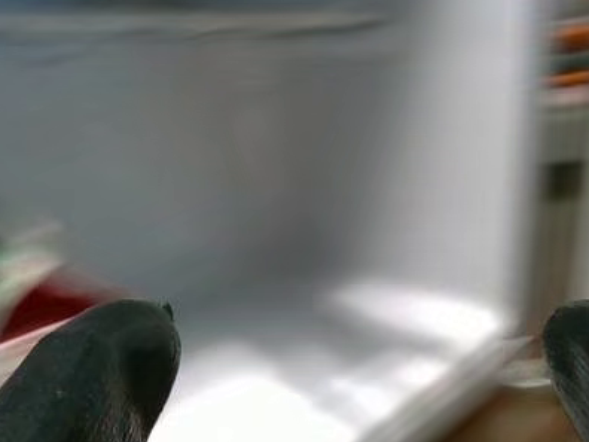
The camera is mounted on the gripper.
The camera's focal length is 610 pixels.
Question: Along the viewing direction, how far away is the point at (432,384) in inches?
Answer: 13.4 inches

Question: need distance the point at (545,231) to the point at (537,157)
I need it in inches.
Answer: 1.7 inches

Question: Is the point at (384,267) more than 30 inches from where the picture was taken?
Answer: no

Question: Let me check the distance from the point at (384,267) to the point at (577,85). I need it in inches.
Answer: 6.8 inches

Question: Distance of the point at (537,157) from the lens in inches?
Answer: 13.2 inches

